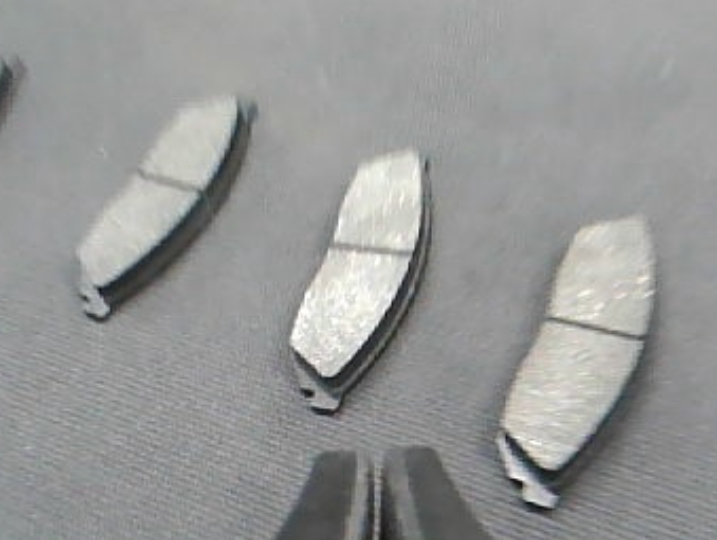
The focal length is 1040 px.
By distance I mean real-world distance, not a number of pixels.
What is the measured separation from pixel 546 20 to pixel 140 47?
189 millimetres

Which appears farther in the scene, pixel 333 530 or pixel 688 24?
pixel 688 24

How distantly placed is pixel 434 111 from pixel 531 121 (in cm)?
4.1

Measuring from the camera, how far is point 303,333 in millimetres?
368

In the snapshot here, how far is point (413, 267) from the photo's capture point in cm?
38.0

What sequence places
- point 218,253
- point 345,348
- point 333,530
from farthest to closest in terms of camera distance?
point 218,253 > point 345,348 > point 333,530

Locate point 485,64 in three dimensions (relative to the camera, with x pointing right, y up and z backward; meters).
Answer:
(0.054, 0.088, -0.447)

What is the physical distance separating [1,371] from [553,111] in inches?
9.38

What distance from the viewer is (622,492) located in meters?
0.33

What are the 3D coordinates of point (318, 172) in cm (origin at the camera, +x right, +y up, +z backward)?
(-1.6, 4.0, -42.8)

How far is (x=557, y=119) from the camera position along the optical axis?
421 millimetres

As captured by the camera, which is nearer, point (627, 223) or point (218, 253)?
point (627, 223)

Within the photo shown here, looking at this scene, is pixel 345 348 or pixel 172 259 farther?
pixel 172 259

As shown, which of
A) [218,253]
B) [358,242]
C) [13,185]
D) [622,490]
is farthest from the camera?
[13,185]

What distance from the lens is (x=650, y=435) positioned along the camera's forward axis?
0.33 metres

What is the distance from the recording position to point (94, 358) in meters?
0.40

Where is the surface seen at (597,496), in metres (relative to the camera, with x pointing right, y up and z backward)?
(0.074, -0.070, -0.326)

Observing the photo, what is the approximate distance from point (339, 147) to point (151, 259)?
0.297 feet

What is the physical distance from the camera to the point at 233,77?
47.2 cm

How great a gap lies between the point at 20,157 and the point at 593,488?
0.29 meters

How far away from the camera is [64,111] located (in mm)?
480

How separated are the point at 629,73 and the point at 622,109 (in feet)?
0.07

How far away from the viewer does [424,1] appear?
18.84 inches
